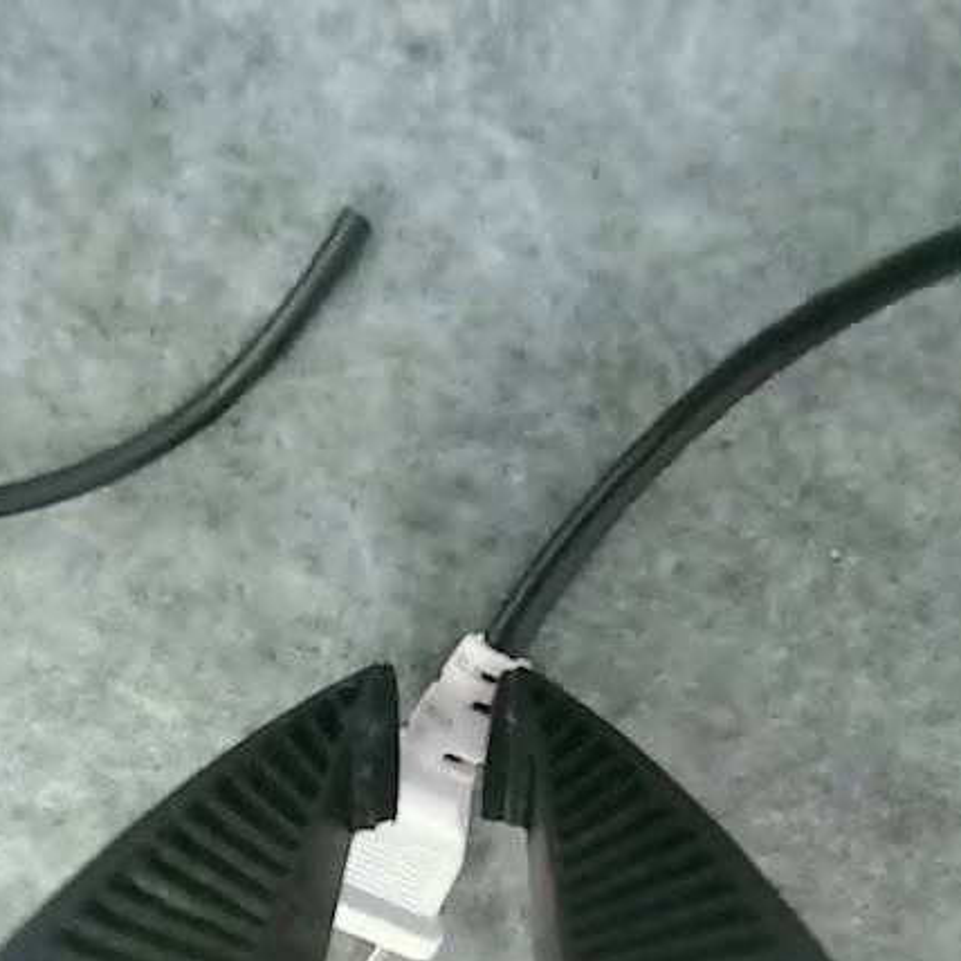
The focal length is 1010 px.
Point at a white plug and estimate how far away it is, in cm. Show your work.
Position in the image: (403, 865)
Edge pixels: (379, 949), (477, 636)
Apparent size = √((477 − 379)² + (949 − 636)²) = 328 px
Real size ≈ 4.2 cm
Distance = focal length × real size ÷ apparent size = 1010 × 4.2 ÷ 328 = 12.9 cm
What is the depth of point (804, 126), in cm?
10.8
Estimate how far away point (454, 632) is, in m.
0.12
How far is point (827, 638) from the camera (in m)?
0.13
